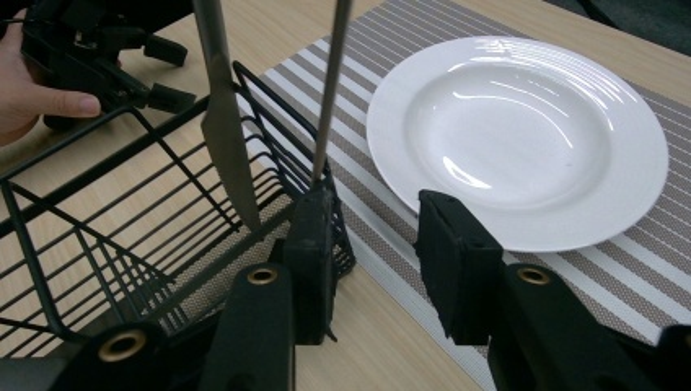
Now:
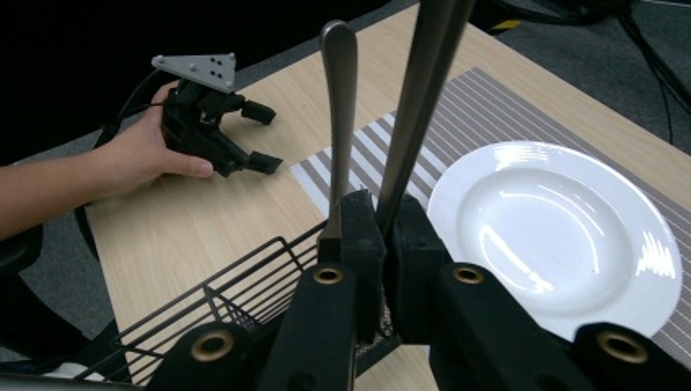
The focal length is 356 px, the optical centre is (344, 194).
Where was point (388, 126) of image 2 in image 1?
[322, 52]
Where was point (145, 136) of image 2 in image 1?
[2, 68]
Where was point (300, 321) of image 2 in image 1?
on the gripper
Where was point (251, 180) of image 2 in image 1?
[163, 125]
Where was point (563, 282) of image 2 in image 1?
[534, 181]
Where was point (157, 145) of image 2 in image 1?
[18, 79]
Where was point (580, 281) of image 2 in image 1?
[554, 177]
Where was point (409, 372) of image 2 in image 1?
[363, 309]
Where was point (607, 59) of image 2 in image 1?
hidden
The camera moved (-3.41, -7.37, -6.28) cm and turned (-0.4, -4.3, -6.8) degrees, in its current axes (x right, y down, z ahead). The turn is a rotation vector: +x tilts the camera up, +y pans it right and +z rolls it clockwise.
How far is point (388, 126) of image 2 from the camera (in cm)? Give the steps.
Same point in image 1: (322, 52)
Lens distortion: small
With the camera's turn undone = (322, 52) rotated by (0.4, 4.3, 6.8) degrees = (366, 49)
Disparity in y = 49 − 126 = -77 px
Pixels from centre = 49 − 194 = -145 px
Depth = (focal length × move down − pixels from centre × move ahead) / disparity = (356 × (-7.37) − (-145) × (-6.28)) / (-77) = (-2623.72 − 910.6) / (-77) = -3534.32 / (-77) = 45.9 cm
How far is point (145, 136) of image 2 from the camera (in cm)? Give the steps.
Same point in image 1: (2, 68)
Lens distortion: small
With the camera's turn undone = (2, 68) rotated by (0.4, 4.3, 6.8) degrees = (65, 38)
Disparity in y = 38 − 136 = -98 px
Pixels from centre = 38 − 194 = -156 px
Depth = (focal length × move down − pixels from centre × move ahead) / disparity = (356 × (-7.37) − (-156) × (-6.28)) / (-98) = (-2623.72 − 979.68) / (-98) = -3603.4 / (-98) = 36.8 cm
